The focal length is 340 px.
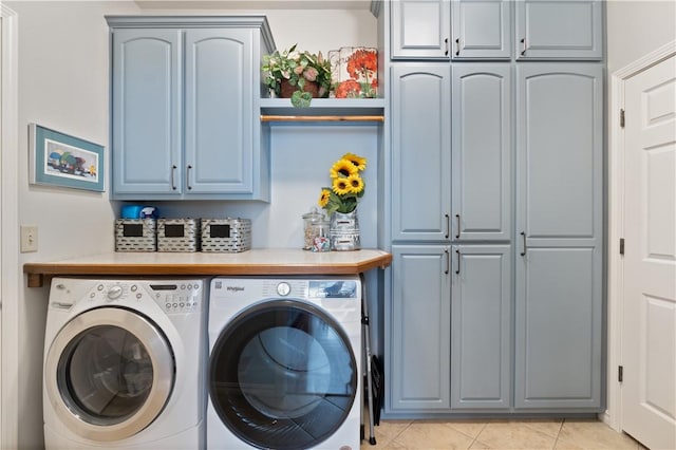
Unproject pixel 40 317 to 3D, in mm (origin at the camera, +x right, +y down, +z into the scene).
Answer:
(-1434, 446, 1640)

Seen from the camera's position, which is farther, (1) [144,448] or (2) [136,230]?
(2) [136,230]

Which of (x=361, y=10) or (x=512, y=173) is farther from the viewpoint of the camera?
(x=361, y=10)

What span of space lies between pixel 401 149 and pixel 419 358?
1232mm

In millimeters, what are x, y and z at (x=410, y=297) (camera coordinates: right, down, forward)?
(423, 423, 1989)

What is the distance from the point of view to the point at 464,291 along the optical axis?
199cm

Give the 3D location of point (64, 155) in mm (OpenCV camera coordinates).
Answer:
(-1399, -354, 1742)

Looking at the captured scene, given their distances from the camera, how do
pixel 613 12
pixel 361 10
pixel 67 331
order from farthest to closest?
pixel 361 10 → pixel 613 12 → pixel 67 331

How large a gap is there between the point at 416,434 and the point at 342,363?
807 mm

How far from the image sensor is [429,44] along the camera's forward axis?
201cm

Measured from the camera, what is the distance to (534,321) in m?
2.00

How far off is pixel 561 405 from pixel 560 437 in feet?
0.60

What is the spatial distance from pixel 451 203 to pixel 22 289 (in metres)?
2.19

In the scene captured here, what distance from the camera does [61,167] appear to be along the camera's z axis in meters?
1.72

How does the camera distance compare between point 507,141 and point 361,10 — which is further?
point 361,10

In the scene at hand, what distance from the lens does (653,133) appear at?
69.2 inches

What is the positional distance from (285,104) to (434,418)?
2.10 metres

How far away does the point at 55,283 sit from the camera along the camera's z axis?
1.56 m

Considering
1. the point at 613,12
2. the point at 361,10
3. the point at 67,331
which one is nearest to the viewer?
the point at 67,331

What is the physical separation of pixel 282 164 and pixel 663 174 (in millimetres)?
2146

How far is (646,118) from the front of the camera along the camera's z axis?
180 centimetres

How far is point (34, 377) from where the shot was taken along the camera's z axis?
1.61 meters

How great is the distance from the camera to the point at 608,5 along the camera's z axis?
2.01 metres
